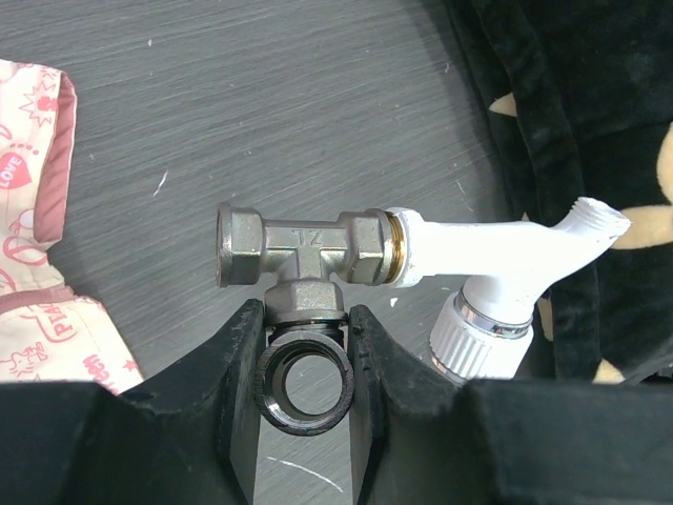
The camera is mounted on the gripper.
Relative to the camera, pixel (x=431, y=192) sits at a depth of 48.6 centimetres.
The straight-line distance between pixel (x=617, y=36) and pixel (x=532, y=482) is 48.4 centimetres.
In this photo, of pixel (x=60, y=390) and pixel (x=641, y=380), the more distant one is pixel (x=641, y=380).
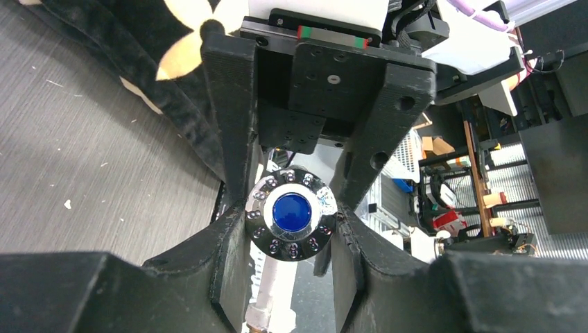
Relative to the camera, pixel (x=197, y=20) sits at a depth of 37.0 centimetres.
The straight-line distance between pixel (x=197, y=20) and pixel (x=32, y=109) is 22.0 centimetres.
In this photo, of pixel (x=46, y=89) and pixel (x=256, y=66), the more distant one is pixel (x=46, y=89).
